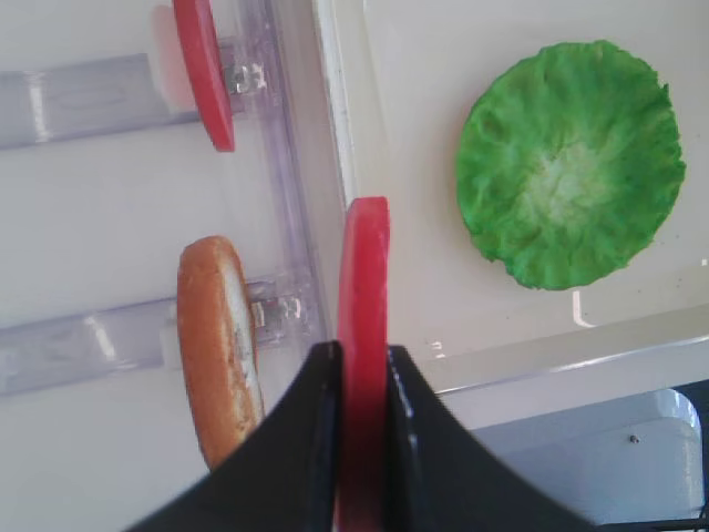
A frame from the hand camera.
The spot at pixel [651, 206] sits 284 mm from the camera.
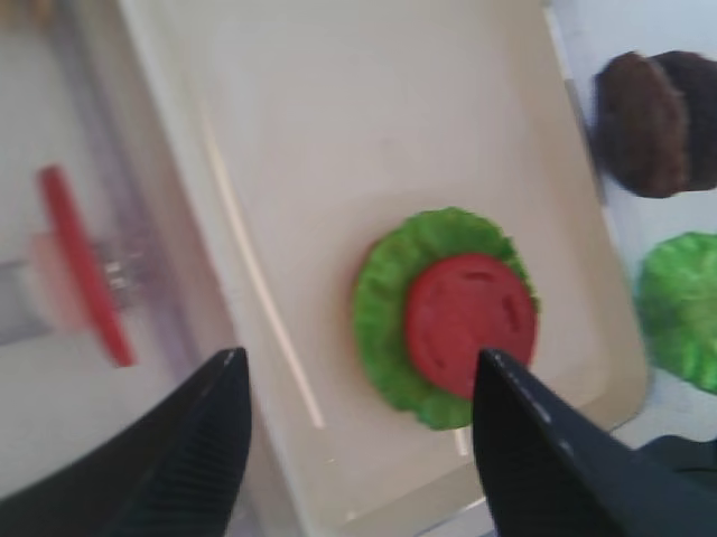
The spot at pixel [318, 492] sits 288 mm from the camera.
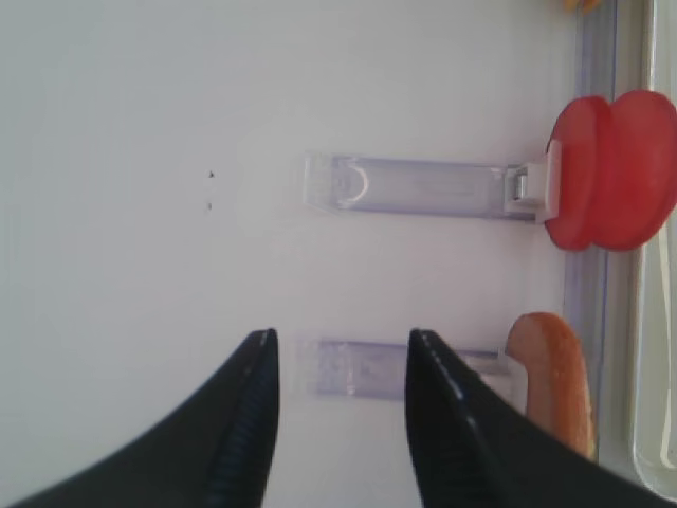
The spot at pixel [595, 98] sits 261 mm from the camera.
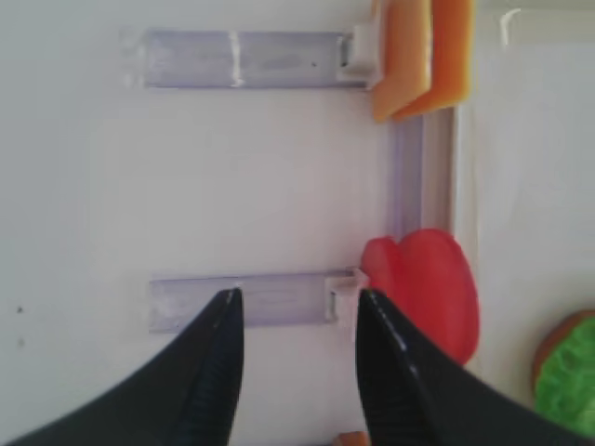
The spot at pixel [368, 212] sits 294 mm from the camera.
